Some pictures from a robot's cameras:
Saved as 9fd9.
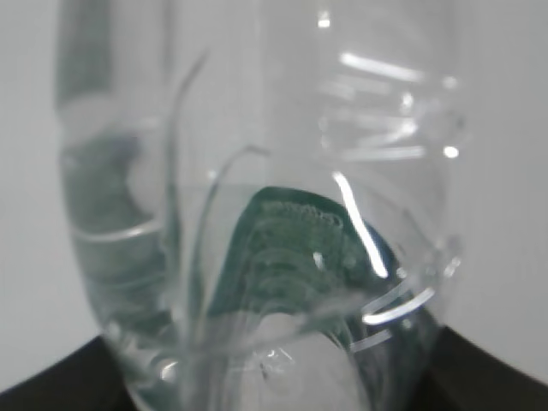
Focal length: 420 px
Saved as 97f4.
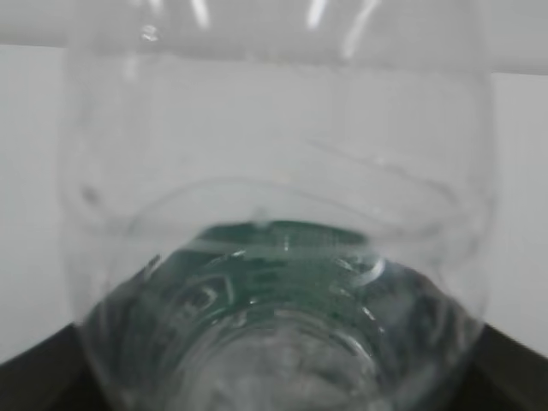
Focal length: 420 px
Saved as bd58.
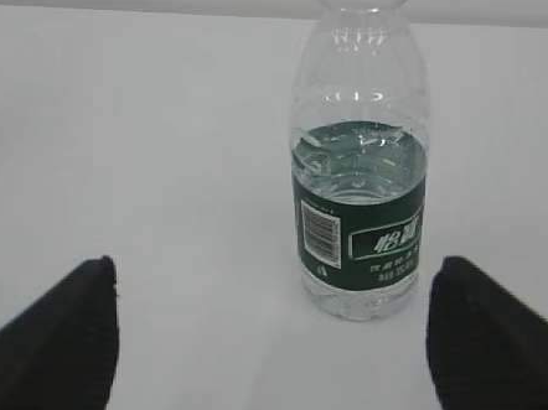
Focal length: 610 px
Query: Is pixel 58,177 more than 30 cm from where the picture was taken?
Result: yes
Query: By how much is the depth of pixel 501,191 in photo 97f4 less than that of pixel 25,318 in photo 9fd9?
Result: 9.8 cm
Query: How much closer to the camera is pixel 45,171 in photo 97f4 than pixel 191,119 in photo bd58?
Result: 19.1 cm
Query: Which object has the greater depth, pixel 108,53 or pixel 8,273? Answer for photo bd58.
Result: pixel 108,53
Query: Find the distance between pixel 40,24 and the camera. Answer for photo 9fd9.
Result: around 31.9 cm
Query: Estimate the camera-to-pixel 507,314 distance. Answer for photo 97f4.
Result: around 17.4 cm
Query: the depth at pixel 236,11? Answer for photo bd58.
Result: around 59.8 cm
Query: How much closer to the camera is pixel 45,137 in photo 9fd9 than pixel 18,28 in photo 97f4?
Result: 7.6 cm
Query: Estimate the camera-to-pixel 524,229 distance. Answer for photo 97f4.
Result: around 21.1 cm
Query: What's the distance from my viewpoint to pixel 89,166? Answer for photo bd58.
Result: around 40.3 cm
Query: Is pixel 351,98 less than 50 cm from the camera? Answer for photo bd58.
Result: yes
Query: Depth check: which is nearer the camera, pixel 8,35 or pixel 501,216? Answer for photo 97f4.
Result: pixel 501,216
